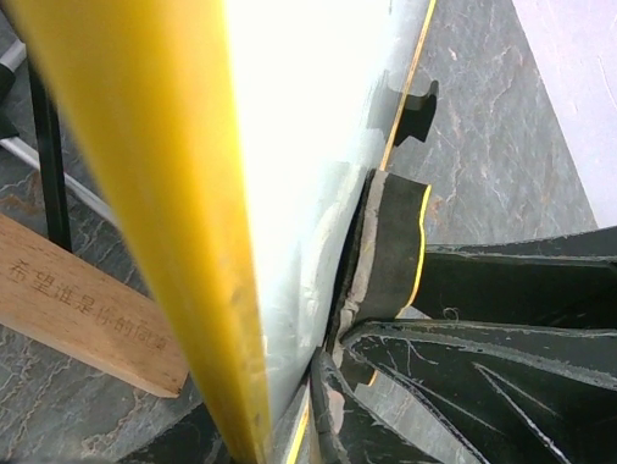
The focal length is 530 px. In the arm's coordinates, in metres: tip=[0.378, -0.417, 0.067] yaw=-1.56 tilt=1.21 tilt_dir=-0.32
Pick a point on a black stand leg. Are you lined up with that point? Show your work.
Black stand leg: at (49, 141)
Where the gripper would land if lowered vertically: (279, 360)
Gap right in the image ≈ -0.058 m
Gap up in the image ≈ 0.061 m
Image right, in the arm's axes = (cos(yaw), sin(yaw)) = (cos(-1.56), sin(-1.56)) = (0.011, -1.000)
Image up, in the arm's axes = (-sin(yaw), cos(yaw)) = (1.000, 0.011)
Move = gap right × image right + gap up × image up = -0.058 × (0.011, -1.000) + 0.061 × (1.000, 0.011) = (0.060, 0.059) m
New position = tip + move = (0.378, -0.417) + (0.060, 0.059) = (0.438, -0.358) m
Distance to move = √(0.060² + 0.059²) = 0.084 m
Lined up (within 0.02 m)? 0.084 ≥ 0.02, so no
